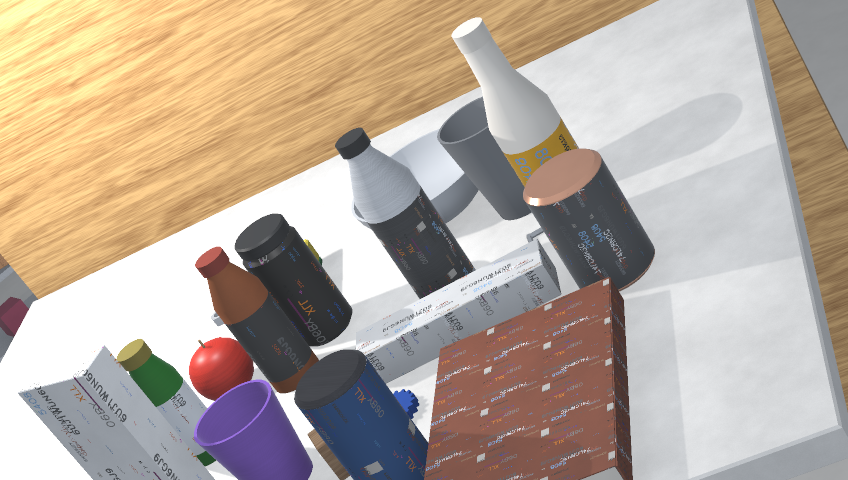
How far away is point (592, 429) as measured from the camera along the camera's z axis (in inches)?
44.38

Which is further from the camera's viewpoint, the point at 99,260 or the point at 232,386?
the point at 99,260

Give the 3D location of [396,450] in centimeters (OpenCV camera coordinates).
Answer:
(-2.2, 16.5, 120.2)

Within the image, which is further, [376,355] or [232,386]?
[232,386]

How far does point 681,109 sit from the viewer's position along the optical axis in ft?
4.949

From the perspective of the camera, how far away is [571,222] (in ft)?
4.165

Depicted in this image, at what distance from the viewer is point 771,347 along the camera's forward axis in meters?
1.136

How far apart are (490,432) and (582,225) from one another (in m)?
0.196

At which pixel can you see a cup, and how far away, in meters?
(258, 441), 1.292 meters

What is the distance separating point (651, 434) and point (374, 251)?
0.556 m

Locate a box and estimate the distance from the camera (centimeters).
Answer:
(459, 311), 135.7 centimeters

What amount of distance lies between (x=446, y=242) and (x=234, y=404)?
0.245 m

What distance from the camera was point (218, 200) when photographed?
6.500ft

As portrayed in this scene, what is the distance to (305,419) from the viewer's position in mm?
1419

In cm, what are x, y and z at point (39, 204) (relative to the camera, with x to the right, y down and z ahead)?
(-50.4, -4.7, 200.9)

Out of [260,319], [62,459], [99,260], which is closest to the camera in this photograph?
[260,319]

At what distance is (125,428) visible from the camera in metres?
1.303

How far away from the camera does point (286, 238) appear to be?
1.472 m

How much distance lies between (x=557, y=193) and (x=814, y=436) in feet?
1.054
